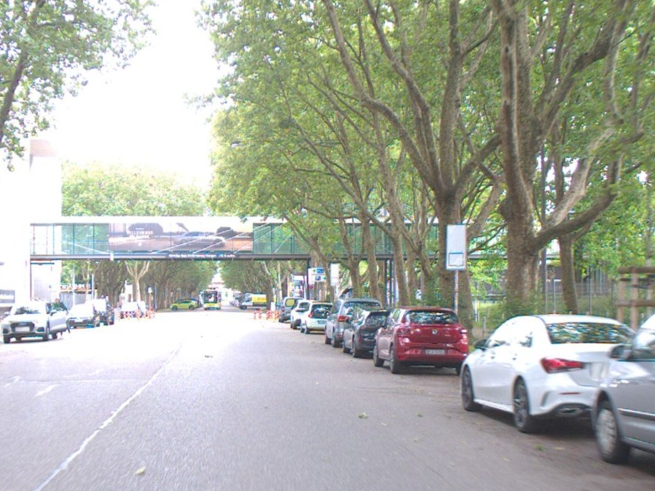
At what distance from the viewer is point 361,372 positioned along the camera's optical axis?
80.5ft

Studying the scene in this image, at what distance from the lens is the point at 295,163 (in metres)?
57.4

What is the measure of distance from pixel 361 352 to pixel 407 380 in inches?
353

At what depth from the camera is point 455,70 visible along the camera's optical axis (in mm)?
35752

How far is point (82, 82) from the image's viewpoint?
152 feet

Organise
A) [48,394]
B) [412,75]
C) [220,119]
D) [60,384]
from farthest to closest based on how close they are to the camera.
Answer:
[220,119]
[412,75]
[60,384]
[48,394]

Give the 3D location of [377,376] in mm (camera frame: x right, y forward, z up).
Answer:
(1063, 23155, -2700)

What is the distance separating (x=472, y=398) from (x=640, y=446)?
5.80 m

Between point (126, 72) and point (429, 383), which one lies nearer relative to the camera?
point (429, 383)

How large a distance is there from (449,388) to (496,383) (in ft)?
18.7

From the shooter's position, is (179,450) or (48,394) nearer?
(179,450)

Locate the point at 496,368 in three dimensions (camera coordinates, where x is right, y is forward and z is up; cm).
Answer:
(233, 1489, -161)

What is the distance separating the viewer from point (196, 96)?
4274 cm

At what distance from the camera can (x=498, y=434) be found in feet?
43.8

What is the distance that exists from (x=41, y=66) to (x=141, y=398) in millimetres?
27676

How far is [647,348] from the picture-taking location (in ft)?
35.0

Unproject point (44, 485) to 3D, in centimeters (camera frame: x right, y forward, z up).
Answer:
(-235, 874, -190)

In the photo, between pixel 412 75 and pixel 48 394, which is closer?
pixel 48 394

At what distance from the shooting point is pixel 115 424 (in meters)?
13.3

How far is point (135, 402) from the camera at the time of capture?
53.6ft

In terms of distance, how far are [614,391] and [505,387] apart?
3.69 m

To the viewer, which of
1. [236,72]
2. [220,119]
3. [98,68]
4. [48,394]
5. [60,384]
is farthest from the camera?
[220,119]

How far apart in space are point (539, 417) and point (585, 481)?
3547mm
